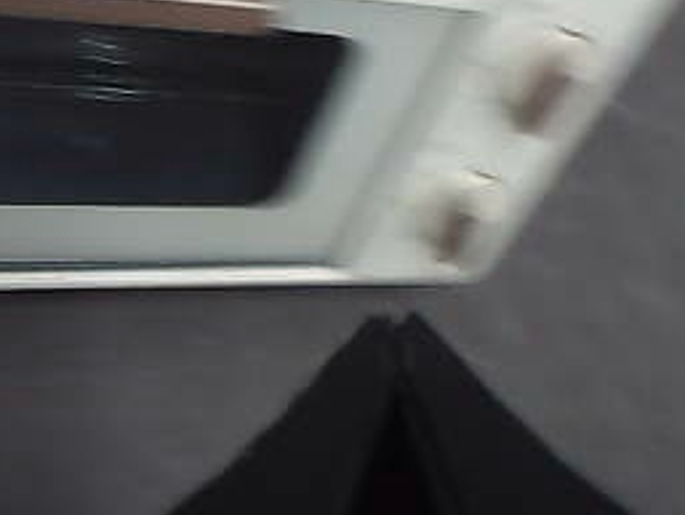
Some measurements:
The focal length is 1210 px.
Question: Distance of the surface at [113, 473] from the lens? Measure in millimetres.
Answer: About 447 mm.

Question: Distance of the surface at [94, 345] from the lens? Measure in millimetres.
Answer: About 478 mm.

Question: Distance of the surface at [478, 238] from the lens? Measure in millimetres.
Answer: About 490 mm.

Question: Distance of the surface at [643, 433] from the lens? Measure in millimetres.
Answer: About 537 mm.

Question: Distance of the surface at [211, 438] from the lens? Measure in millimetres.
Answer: About 469 mm.

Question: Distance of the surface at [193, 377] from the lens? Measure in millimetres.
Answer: About 483 mm.

